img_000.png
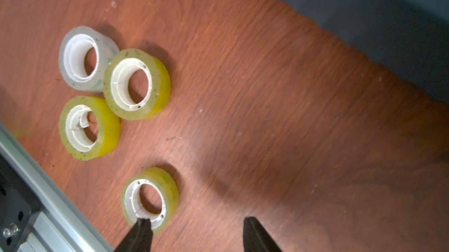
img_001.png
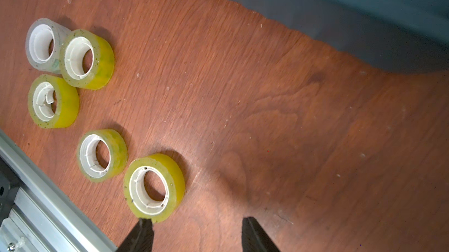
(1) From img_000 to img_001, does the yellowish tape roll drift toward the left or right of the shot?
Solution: Left.
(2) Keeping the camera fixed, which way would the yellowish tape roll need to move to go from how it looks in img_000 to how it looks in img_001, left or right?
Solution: Left.
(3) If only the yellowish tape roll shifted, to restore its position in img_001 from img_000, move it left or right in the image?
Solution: Left.
